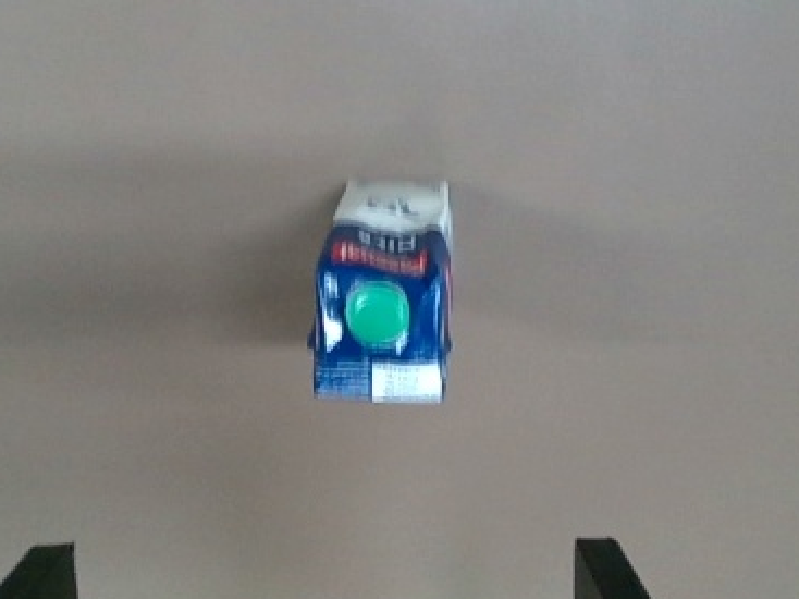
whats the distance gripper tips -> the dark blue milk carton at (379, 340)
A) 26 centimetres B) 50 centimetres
A)
